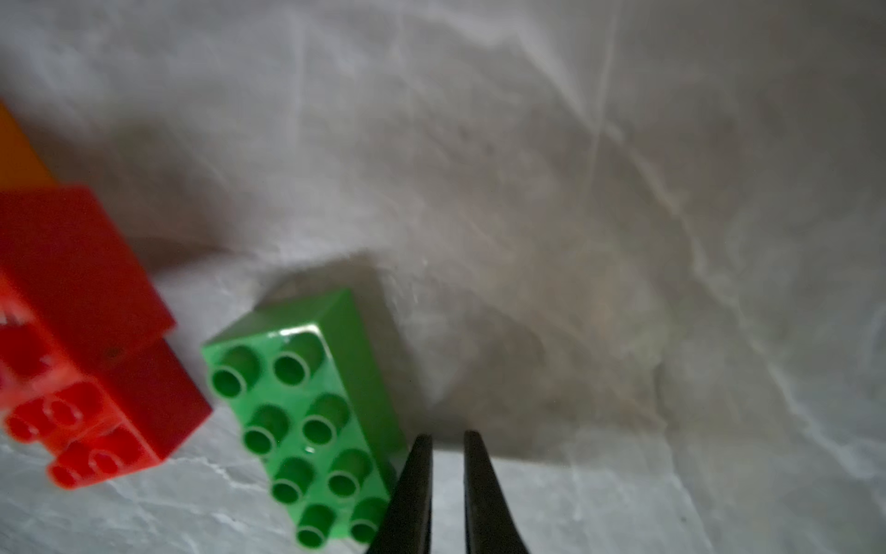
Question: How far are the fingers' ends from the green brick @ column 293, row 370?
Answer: About 5.1cm.

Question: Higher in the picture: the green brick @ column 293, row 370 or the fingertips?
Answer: The green brick @ column 293, row 370.

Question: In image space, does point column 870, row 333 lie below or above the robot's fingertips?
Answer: Above.

